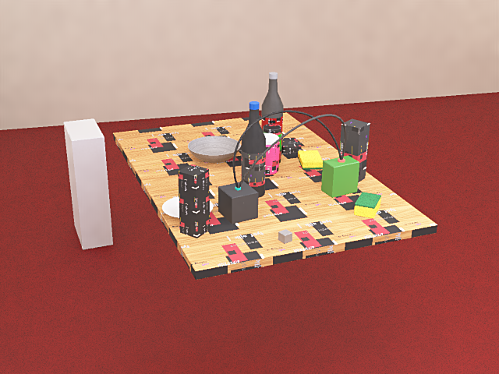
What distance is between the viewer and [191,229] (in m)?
1.94

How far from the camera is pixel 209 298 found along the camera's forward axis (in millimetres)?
3171

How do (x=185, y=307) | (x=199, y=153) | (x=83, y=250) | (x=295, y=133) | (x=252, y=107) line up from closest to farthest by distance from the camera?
(x=252, y=107)
(x=199, y=153)
(x=295, y=133)
(x=185, y=307)
(x=83, y=250)

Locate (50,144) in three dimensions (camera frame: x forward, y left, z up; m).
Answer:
(4.892, 1.403, 0.299)

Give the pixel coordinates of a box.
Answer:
(356,143)

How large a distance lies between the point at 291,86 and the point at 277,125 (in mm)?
3282

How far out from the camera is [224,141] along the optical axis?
2.53 m

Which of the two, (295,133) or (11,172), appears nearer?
(295,133)

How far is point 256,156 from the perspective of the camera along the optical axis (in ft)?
6.97

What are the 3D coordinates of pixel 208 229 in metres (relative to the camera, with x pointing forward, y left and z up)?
(1.980, 0.117, -0.121)

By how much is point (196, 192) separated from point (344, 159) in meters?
0.55

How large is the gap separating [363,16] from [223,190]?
3.89 m

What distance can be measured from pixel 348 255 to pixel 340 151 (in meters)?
1.35

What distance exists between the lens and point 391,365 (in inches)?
108.52

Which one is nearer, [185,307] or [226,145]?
[226,145]

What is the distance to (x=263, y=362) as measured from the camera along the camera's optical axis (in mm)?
2761

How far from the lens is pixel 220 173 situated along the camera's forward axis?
2.36 meters

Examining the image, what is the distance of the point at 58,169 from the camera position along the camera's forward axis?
176.87 inches
